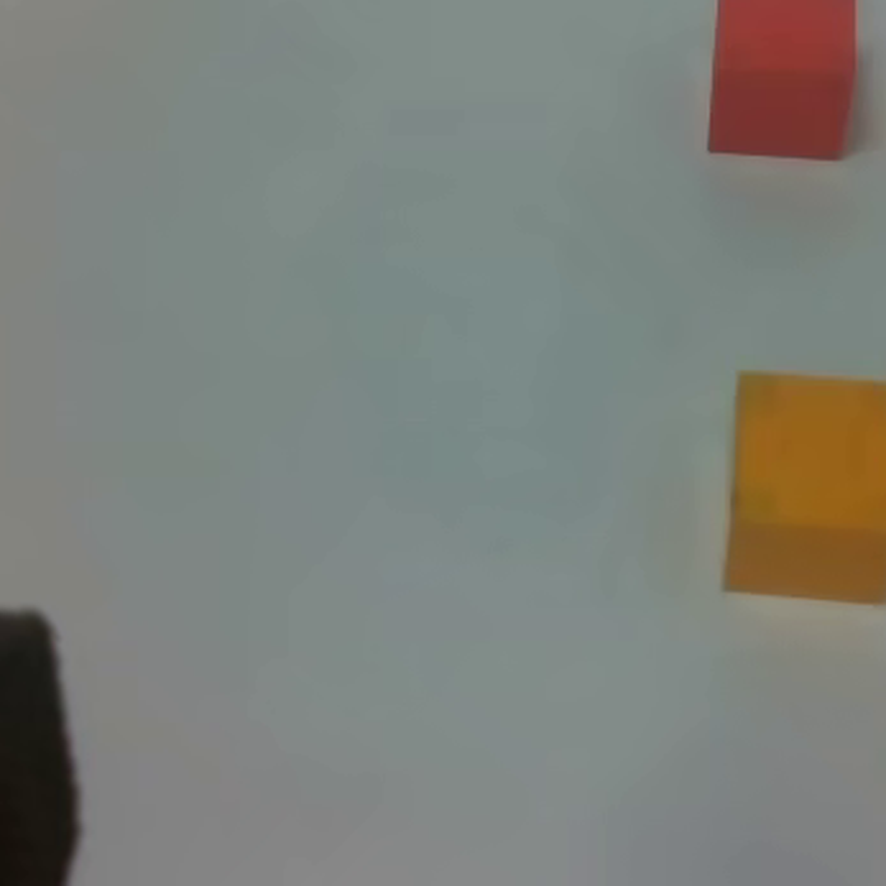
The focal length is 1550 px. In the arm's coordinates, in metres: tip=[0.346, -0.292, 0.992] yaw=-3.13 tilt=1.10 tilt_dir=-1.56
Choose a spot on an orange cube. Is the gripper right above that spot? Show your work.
Orange cube: pixel (820, 483)
Going straight down, the gripper lands: below the picture
Offset right in the picture: about 0.066 m
Offset up in the picture: about 0.138 m
Picture right, in the arm's axes = (cos(yaw), sin(yaw)) = (cos(-3.13), sin(-3.13)) = (-1.000, -0.012)
Picture up, in the arm's axes = (-sin(yaw), cos(yaw)) = (0.012, -1.000)
Move = offset right * picture right + offset up * picture up = 0.066 * (-1.000, -0.012) + 0.138 * (0.012, -1.000) = (-0.064, -0.139) m
Target = tip + move = (0.346, -0.292) + (-0.064, -0.139) = (0.282, -0.431) m
Distance to move = sqrt((-0.064)^2 + (-0.139)^2) = 0.153 m
Lined up (within 0.02 m)? 0.153 >= 0.02, so no
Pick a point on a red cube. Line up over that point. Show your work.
Red cube: pixel (782, 60)
Going straight down, the gripper lands: below the picture
Offset right in the picture: about 0.072 m
Offset up in the picture: about 0.273 m
Picture right, in the arm's axes = (cos(yaw), sin(yaw)) = (cos(-3.13), sin(-3.13)) = (-1.000, -0.012)
Picture up, in the arm's axes = (-sin(yaw), cos(yaw)) = (0.012, -1.000)
Move = offset right * picture right + offset up * picture up = 0.072 * (-1.000, -0.012) + 0.273 * (0.012, -1.000) = (-0.069, -0.274) m
Target = tip + move = (0.346, -0.292) + (-0.069, -0.274) = (0.277, -0.566) m
Distance to move = sqrt((-0.069)^2 + (-0.274)^2) = 0.283 m
Already lined up (within 0.02 m)? 0.283 >= 0.02, so no
